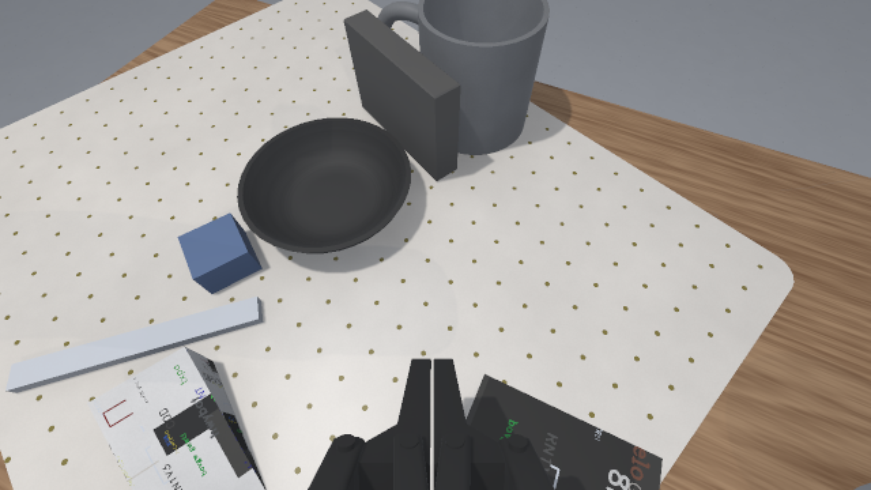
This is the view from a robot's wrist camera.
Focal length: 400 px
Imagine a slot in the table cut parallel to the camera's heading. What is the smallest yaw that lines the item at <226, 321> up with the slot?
75°

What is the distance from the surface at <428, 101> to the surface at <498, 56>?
43 mm

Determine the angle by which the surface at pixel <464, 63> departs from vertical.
0°

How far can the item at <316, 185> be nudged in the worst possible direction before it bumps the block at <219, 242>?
7 mm

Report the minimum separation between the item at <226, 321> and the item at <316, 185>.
29 mm

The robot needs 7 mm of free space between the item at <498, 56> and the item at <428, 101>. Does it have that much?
no

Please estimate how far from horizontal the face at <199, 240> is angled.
0°

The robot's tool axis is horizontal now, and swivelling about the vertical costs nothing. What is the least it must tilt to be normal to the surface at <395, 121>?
0°

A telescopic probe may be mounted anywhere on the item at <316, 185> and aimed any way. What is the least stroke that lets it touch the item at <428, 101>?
10 mm

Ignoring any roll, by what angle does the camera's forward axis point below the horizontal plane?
60°

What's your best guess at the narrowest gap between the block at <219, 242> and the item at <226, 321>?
12 mm

